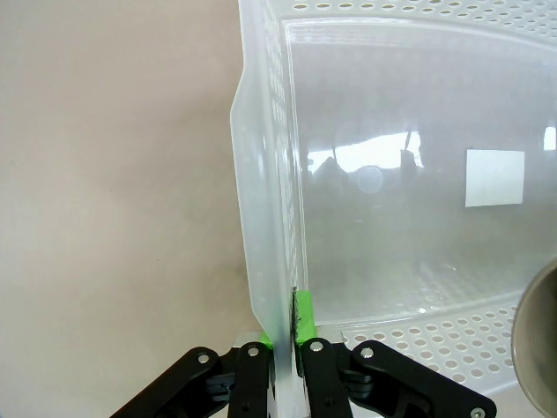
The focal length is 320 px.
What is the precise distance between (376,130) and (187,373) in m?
0.15

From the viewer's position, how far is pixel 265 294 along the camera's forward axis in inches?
4.12

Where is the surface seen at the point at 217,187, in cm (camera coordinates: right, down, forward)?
(-3.4, -1.2, 17.6)

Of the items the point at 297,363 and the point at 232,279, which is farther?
the point at 232,279

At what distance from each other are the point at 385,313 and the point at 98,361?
227mm

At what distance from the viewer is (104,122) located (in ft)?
0.56

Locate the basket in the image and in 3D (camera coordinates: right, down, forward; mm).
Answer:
(259, 217), at (-6, 3, 101)

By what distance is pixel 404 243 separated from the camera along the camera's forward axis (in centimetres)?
17.9

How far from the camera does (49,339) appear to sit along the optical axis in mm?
213

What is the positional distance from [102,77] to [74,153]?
0.05 meters

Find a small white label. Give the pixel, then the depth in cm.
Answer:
[494,178], 16.6 cm

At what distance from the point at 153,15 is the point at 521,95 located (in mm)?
230

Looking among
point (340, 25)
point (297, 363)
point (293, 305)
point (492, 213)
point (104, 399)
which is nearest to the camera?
point (297, 363)

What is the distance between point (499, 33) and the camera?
0.14 meters

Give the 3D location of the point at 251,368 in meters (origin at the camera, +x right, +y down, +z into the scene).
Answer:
(-0.008, 0.050, 0.091)

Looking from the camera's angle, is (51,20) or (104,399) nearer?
(51,20)

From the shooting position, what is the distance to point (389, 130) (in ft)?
0.54

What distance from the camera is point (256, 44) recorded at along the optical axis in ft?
0.33

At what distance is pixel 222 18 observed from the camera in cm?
15.4
